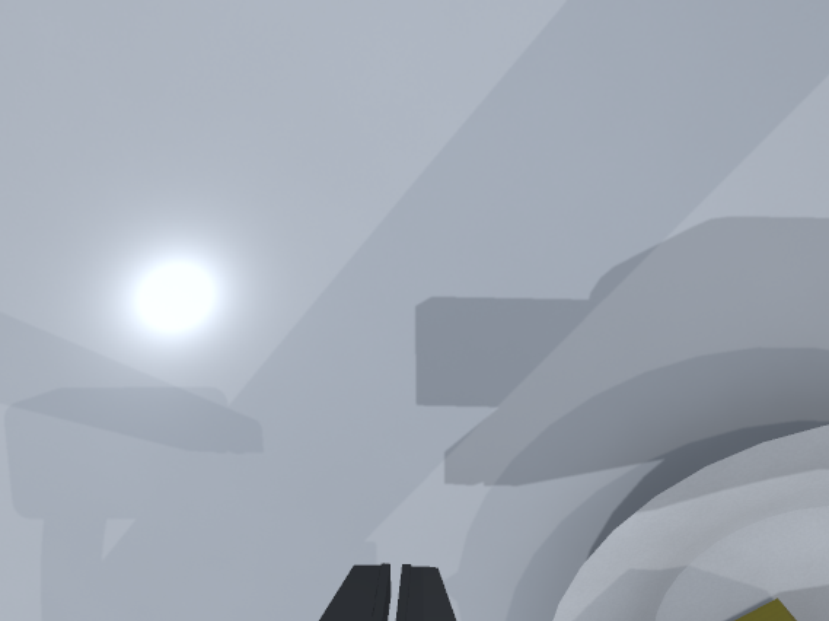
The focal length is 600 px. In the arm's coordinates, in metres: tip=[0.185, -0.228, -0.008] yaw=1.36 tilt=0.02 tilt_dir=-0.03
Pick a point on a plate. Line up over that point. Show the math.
Plate: pixel (742, 559)
Spot straight below the gripper: (406, 493)
Error right in the picture ≈ 0.088 m
Error up in the picture ≈ -0.015 m
Picture right, in the arm's axes = (cos(yaw), sin(yaw)) = (cos(1.36), sin(1.36)) = (0.209, 0.978)
Picture up, in the arm's axes = (-sin(yaw), cos(yaw)) = (-0.978, 0.209)
Move = error right × picture right + error up × picture up = 0.088 × (0.209, 0.978) + (-0.015) × (-0.978, 0.209) = (0.033, 0.083) m
Target = tip + move = (0.185, -0.228) + (0.033, 0.083) = (0.218, -0.145) m
Distance to move = √(0.033² + 0.083²) = 0.089 m
Lined up before the move (within 0.02 m)? 0.089 ≥ 0.02, so no
